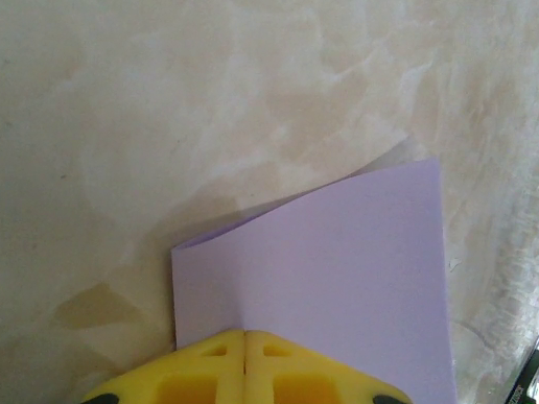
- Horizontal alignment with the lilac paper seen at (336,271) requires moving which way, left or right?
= right
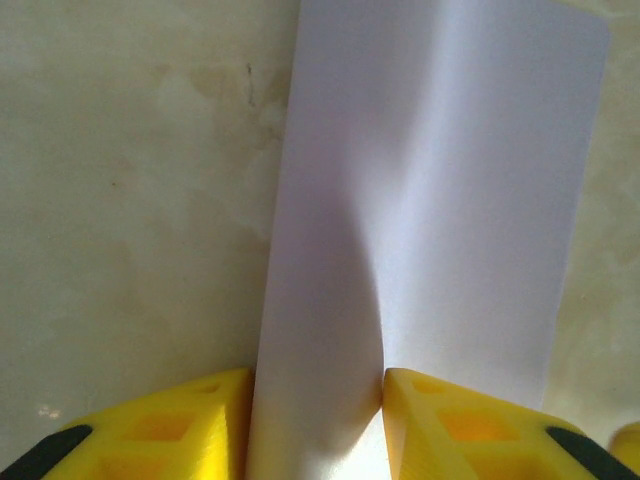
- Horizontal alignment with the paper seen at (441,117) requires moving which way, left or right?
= right
